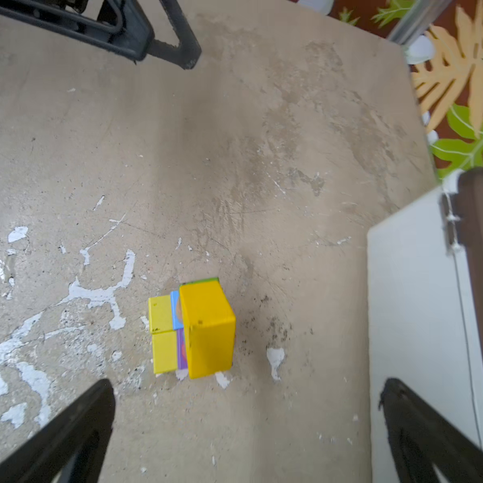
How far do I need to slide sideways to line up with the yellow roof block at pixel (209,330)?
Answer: 2.1cm to the left
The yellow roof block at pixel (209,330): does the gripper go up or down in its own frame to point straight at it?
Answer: down
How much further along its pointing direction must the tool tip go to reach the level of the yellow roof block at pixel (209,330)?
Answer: 6.3cm
